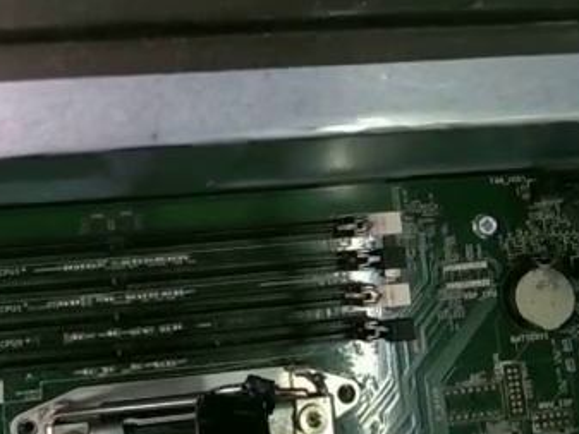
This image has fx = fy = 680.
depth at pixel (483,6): 66 millimetres.
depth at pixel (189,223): 207 millimetres.
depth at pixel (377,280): 208 millimetres.
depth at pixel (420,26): 66 millimetres.
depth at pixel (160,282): 203 millimetres.
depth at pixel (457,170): 222 millimetres.
